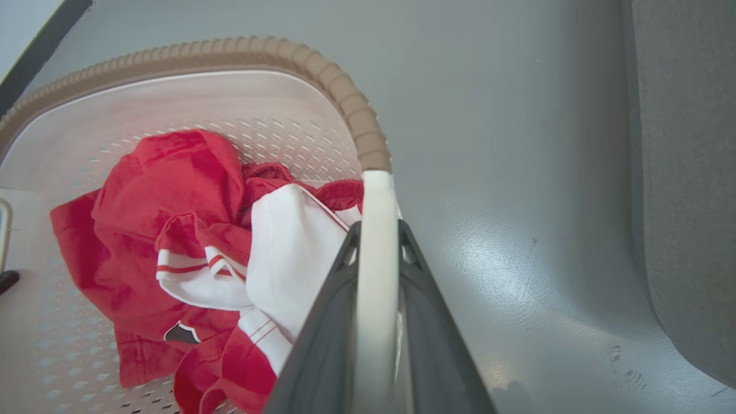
ok so the spot at (474, 92) and the spot at (301, 14), which one is further away from the camera in this shot

The spot at (301, 14)

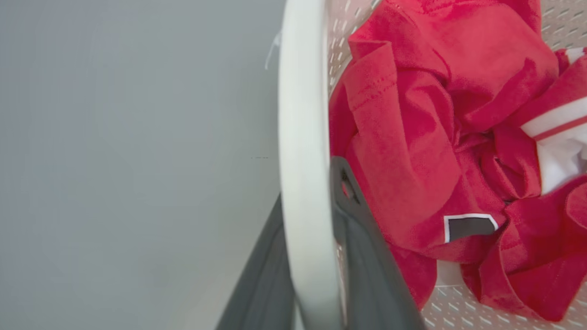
ok so the spot at (559, 182) and the spot at (187, 279), which one is further away from the camera in this shot

The spot at (187, 279)

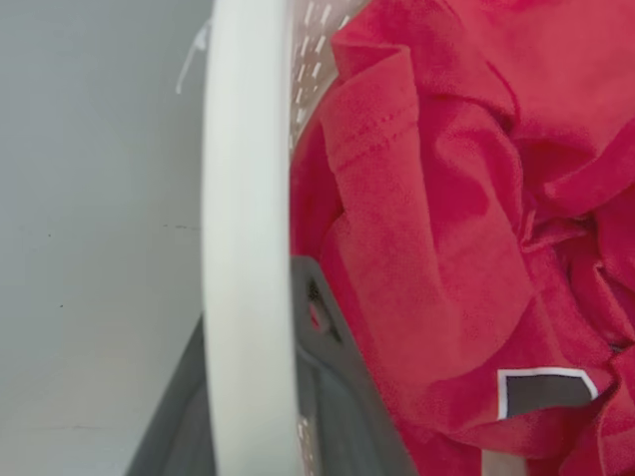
ok so the spot at (88, 275) and the spot at (526, 403), which one is further away from the camera in this shot

The spot at (88, 275)

